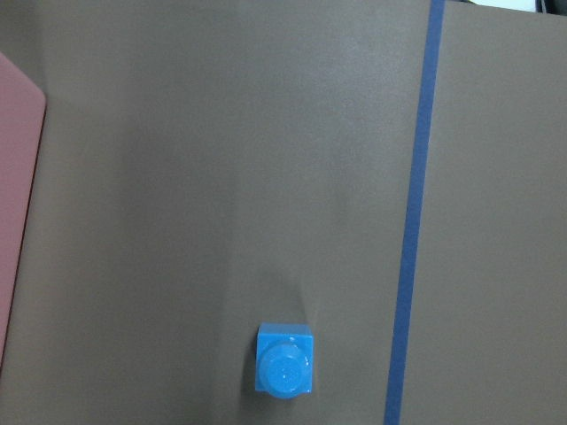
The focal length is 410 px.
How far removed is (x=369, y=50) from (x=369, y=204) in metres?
0.109

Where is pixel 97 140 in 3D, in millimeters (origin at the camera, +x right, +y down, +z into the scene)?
(-126, -48, 276)

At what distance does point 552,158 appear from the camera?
0.281 m

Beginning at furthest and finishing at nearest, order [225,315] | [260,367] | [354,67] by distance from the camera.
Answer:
[354,67]
[225,315]
[260,367]

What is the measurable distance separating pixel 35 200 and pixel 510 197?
0.317 m

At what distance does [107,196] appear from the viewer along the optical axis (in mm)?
272

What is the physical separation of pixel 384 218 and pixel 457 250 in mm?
52

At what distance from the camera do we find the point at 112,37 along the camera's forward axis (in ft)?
0.931

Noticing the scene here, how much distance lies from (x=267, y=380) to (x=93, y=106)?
210 millimetres

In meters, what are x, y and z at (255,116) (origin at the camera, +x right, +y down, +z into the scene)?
(-0.020, -0.065, 0.280)

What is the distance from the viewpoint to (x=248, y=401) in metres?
0.259

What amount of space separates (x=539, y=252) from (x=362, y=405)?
154 millimetres

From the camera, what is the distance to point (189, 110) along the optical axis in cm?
27.9

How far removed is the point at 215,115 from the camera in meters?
0.279

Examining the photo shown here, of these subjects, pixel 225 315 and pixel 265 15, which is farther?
pixel 265 15

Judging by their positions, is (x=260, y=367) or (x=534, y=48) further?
(x=534, y=48)

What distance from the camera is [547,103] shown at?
0.936 ft

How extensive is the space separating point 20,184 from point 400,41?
268 millimetres

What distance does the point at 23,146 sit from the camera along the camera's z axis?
0.823ft

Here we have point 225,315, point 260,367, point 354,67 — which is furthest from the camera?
point 354,67

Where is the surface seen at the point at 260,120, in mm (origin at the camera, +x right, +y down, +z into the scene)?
(-16, -62, 279)

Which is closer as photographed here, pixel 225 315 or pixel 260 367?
pixel 260 367

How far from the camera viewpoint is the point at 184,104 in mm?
280
